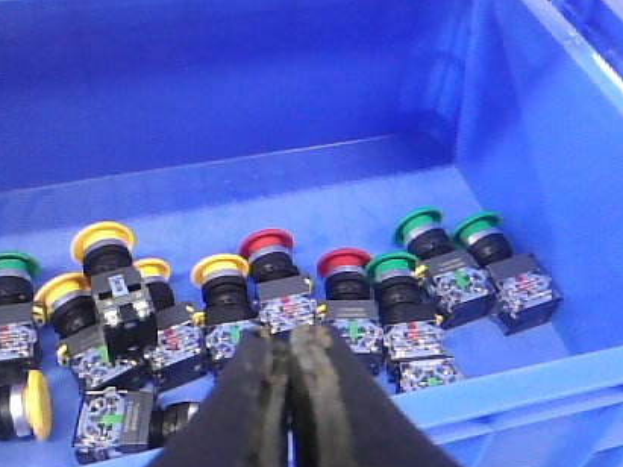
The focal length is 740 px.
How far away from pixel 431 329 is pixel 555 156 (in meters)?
0.129

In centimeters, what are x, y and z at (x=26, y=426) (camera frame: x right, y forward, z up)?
(-15.3, 39.9, -10.3)

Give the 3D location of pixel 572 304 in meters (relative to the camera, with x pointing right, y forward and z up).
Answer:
(0.160, 0.466, -0.043)

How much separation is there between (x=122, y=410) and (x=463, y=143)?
0.318 metres

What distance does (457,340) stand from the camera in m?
0.481

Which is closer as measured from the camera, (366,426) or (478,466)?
(366,426)

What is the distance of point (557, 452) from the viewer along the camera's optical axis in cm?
35.4

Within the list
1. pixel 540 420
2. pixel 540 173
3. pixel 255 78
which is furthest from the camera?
pixel 255 78

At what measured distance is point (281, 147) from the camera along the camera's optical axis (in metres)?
0.580

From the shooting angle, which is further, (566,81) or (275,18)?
(275,18)

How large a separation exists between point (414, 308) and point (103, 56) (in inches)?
10.02

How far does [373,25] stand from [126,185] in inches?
8.44

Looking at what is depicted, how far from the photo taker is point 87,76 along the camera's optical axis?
482 mm

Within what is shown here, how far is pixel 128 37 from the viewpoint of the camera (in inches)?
18.43

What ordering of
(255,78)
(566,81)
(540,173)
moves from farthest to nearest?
(255,78)
(540,173)
(566,81)

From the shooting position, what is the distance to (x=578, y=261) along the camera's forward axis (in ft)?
1.485

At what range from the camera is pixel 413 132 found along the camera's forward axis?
604 mm

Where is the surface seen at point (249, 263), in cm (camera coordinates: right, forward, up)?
(-4.1, 48.7, -1.9)

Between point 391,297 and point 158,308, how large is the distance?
0.474 feet

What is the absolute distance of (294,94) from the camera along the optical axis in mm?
543

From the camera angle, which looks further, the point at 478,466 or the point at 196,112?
the point at 196,112

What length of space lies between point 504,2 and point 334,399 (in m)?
0.441

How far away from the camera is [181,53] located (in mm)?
488
